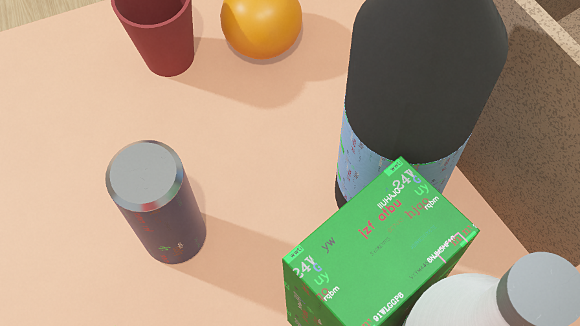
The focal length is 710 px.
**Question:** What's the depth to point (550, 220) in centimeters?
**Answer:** 52.7 cm.

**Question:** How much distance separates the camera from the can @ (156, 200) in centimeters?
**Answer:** 46.7 cm.

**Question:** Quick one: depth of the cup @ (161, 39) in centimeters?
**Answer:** 59.4 cm.

